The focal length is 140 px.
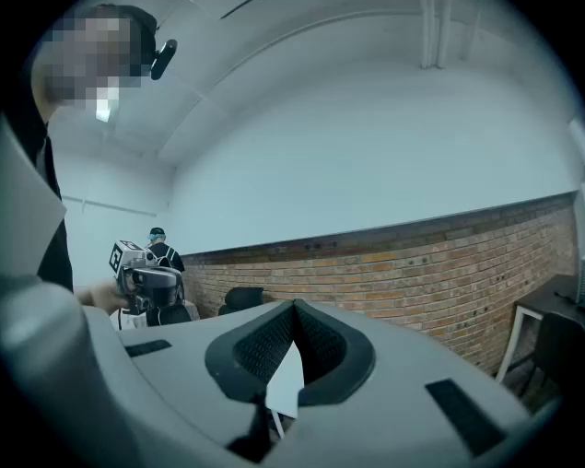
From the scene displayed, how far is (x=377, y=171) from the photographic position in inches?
26.65

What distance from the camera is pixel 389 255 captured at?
0.735m

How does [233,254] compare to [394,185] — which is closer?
[394,185]

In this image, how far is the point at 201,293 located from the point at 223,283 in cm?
53.8

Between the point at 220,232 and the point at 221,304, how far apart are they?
79.3 cm

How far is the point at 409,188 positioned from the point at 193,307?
2.477 m

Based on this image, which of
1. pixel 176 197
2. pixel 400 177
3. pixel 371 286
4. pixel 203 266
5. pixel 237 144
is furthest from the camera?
pixel 176 197

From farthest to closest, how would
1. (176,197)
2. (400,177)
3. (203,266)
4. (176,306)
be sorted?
1. (176,197)
2. (203,266)
3. (176,306)
4. (400,177)

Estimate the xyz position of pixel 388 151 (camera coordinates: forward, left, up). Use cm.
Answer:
(65.0, -56.0, 48.3)

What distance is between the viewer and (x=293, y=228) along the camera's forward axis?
87.5 cm

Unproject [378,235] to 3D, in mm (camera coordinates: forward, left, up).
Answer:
(776, -525, -9)

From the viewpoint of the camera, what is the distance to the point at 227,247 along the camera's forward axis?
44.97 inches

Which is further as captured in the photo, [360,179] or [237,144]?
[237,144]

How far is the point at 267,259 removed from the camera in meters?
1.115

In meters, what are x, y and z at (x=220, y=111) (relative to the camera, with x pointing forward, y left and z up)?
(1.353, 0.941, 1.593)

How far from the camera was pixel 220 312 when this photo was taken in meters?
0.983

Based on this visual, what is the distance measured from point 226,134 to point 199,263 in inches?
64.79

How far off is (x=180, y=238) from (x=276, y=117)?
1.915m

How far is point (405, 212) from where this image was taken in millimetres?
599

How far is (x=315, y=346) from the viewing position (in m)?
0.071

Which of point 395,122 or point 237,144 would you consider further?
point 237,144

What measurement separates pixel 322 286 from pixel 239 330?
91.8 centimetres

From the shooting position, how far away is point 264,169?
104.1cm
